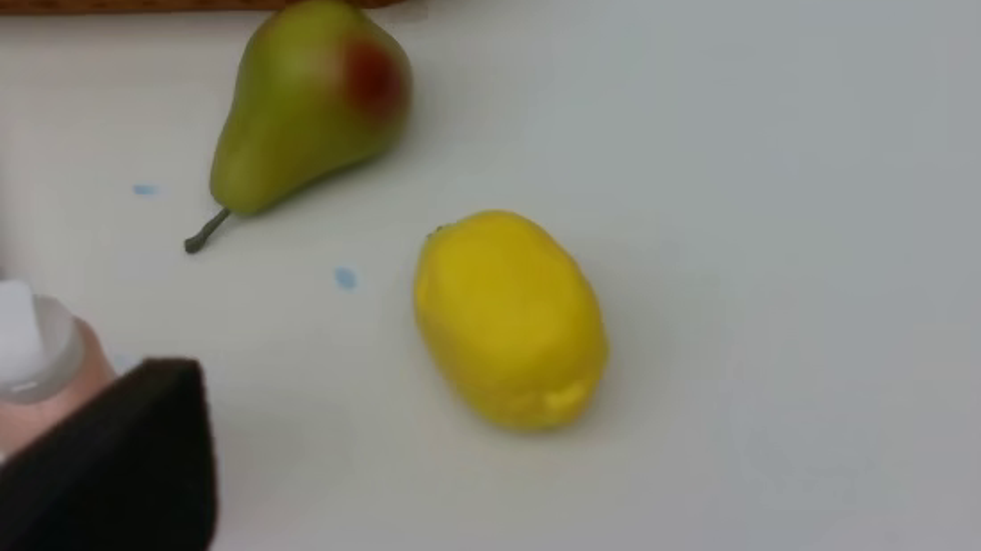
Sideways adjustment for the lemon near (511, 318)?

23 millimeters left

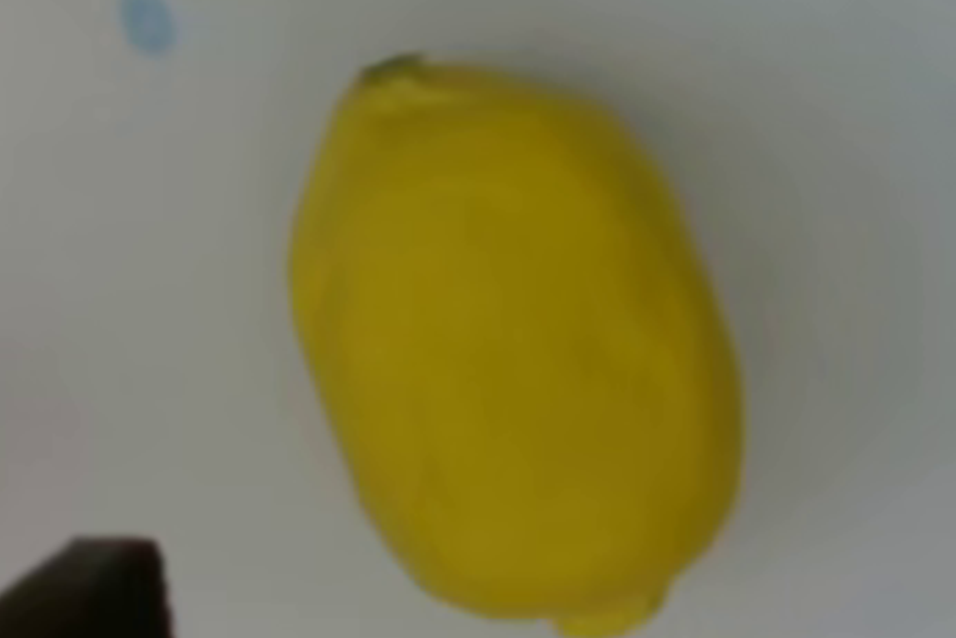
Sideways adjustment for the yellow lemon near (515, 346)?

31 millimeters left

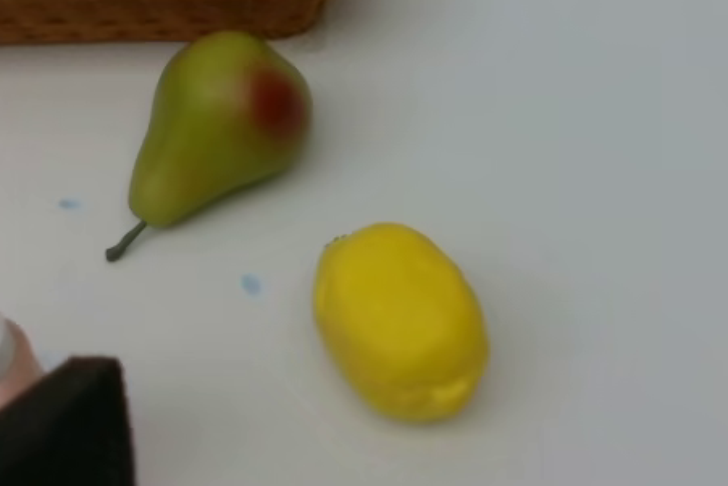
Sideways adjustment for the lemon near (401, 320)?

23 millimeters left

